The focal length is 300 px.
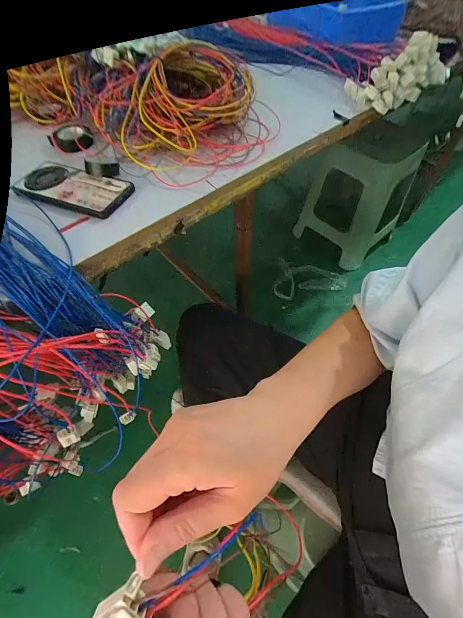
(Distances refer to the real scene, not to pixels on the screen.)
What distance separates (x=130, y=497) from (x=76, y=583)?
0.94 metres

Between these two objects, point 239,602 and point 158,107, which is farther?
point 158,107

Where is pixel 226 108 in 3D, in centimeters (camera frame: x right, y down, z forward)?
(-0.8, -30.7, 46.1)

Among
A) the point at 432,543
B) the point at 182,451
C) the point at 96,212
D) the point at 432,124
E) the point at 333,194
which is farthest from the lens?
the point at 333,194

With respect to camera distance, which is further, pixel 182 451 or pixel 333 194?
pixel 333 194

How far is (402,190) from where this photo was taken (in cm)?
115.6

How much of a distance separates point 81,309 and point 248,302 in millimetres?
897

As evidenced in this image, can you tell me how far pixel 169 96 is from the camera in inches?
18.13

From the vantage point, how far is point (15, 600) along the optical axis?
29.35 inches

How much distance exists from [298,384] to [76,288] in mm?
271

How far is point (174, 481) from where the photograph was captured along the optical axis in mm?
162

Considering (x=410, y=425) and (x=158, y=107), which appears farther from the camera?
(x=158, y=107)

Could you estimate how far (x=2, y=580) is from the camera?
30.05 inches

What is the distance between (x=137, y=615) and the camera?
0.15 m

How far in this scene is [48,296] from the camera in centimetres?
34.0

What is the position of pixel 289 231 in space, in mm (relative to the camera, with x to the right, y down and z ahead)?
(273, -362, 1410)

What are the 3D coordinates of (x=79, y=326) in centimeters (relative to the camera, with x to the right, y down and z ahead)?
(-18.2, 2.1, 36.0)

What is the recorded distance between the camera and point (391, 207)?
3.935 ft

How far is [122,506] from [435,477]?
21.8 cm

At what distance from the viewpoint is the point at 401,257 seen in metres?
1.49

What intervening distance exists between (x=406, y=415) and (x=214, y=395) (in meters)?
0.42

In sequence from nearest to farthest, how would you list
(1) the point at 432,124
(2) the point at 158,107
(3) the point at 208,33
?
(2) the point at 158,107, (3) the point at 208,33, (1) the point at 432,124

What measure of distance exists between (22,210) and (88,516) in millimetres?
862
